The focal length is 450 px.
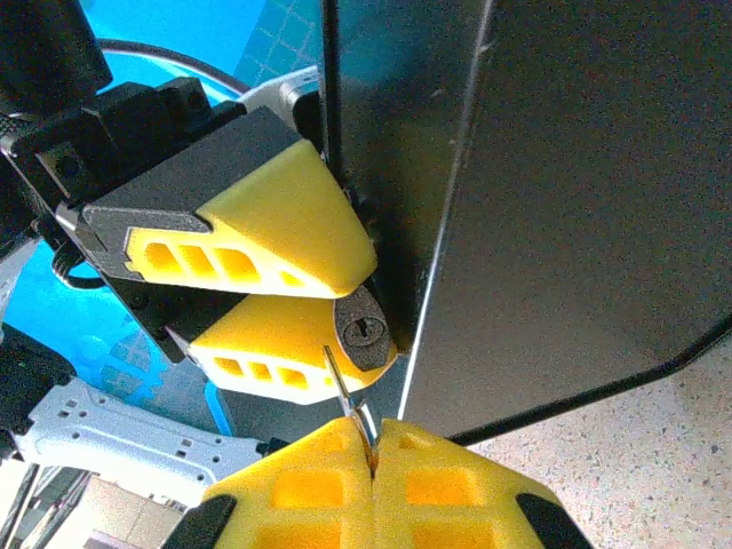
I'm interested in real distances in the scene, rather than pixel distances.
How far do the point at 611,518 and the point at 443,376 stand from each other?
18.1 cm

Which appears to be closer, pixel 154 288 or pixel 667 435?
pixel 154 288

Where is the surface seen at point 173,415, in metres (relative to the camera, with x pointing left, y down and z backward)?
(0.324, 0.227, -0.741)

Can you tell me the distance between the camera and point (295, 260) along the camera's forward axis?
0.323 ft

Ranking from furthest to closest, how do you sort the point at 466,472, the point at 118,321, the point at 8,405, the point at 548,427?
the point at 118,321 → the point at 8,405 → the point at 548,427 → the point at 466,472

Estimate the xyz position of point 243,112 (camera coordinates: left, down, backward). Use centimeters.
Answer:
(4.3, -5.7, -15.2)

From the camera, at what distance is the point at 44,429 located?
0.36 metres

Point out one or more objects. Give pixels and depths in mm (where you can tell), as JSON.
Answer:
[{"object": "thin metal key", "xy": [345, 391]}, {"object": "small dark-silvery padlock", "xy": [364, 332], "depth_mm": 115}, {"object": "dark box", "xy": [572, 206], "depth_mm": 97}]

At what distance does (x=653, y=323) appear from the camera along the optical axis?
0.565 ft

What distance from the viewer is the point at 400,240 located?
10.6cm

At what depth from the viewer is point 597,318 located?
14.7cm

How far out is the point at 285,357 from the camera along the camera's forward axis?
0.422 feet

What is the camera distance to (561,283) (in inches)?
4.69

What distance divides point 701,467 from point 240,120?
9.88 inches

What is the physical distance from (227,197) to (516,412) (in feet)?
0.47

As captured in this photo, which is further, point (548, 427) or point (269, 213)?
point (548, 427)

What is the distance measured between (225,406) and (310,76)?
2.179 feet

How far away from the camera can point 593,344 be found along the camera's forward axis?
6.38 inches
